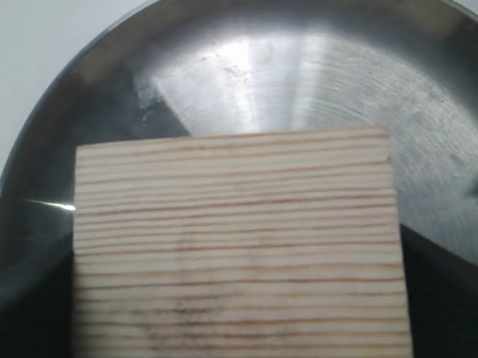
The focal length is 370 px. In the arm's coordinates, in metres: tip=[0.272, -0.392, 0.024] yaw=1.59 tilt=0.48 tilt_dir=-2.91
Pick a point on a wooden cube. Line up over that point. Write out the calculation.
Wooden cube: pixel (239, 247)
Going straight down, the gripper lands at: (242, 260)
Error right in the image ≈ 0.003 m
Error up in the image ≈ 0.009 m
Image right, in the arm's axes = (cos(yaw), sin(yaw)) = (cos(1.59), sin(1.59)) = (-0.019, 1.000)
Image up, in the arm's axes = (-sin(yaw), cos(yaw)) = (-1.000, -0.019)
Move = error right · image right + error up · image up = 0.003 · (-0.019, 1.000) + 0.009 · (-1.000, -0.019) = (-0.009, 0.003) m
Goal = tip + move = (0.272, -0.392) + (-0.009, 0.003) = (0.263, -0.389) m
Length of the move = √((-0.009)² + 0.003²) = 0.009 m
Lined up before the move (within 0.02 m)? 0.009 < 0.02, so yes
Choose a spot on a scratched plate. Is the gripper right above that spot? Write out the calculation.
Scratched plate: pixel (299, 74)
Going straight down, the gripper lands at: (242, 260)
Error right in the image ≈ 0.022 m
Error up in the image ≈ 0.079 m
Image right, in the arm's axes = (cos(yaw), sin(yaw)) = (cos(1.59), sin(1.59)) = (-0.019, 1.000)
Image up, in the arm's axes = (-sin(yaw), cos(yaw)) = (-1.000, -0.019)
Move = error right · image right + error up · image up = 0.022 · (-0.019, 1.000) + 0.079 · (-1.000, -0.019) = (-0.079, 0.020) m
Goal = tip + move = (0.272, -0.392) + (-0.079, 0.020) = (0.193, -0.372) m
Length of the move = √((-0.079)² + 0.020²) = 0.081 m
Lined up (within 0.02 m)? 0.081 ≥ 0.02, so no
